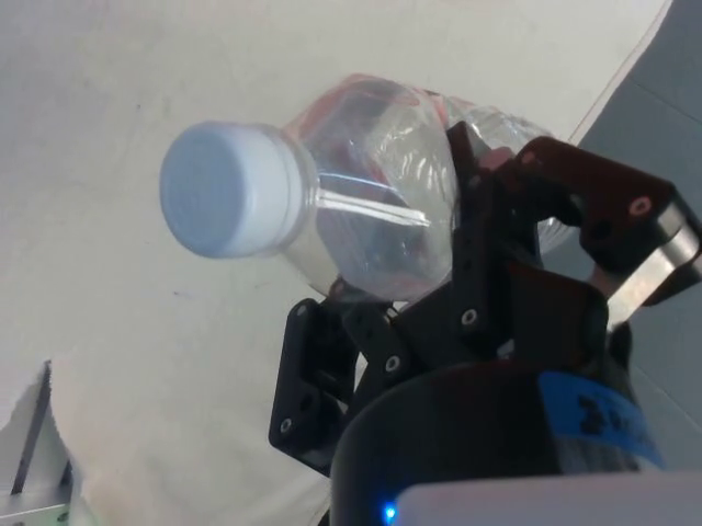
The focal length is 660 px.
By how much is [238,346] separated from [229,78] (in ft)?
0.856

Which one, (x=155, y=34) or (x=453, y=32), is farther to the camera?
(x=453, y=32)

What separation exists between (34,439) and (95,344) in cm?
10.9

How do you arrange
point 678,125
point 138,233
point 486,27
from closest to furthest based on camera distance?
point 138,233 → point 486,27 → point 678,125

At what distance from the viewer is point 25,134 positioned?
0.379 meters

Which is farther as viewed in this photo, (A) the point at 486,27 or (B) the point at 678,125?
(B) the point at 678,125

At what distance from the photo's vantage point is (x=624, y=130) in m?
1.250

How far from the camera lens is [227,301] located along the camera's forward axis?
55.3 centimetres

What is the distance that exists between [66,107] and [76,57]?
31 millimetres

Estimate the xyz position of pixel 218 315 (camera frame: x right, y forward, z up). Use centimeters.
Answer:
(-11.2, 55.9, -3.4)

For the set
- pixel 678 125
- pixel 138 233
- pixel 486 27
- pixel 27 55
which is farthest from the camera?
pixel 678 125

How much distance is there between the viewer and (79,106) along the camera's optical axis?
384 millimetres

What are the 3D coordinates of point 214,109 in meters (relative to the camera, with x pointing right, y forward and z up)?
(-0.089, 0.429, 0.106)

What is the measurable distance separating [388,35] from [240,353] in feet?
1.004

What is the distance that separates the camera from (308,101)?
46.2 centimetres

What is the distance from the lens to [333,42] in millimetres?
441

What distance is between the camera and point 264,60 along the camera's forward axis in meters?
0.424

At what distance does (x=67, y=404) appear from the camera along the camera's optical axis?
0.535 meters

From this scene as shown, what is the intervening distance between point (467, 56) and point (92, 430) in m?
0.434

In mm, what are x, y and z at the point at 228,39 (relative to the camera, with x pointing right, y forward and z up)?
(-74, 403, 141)

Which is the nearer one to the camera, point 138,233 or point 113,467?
point 138,233

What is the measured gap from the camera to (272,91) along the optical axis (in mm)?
442

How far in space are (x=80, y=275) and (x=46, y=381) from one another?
0.341 ft
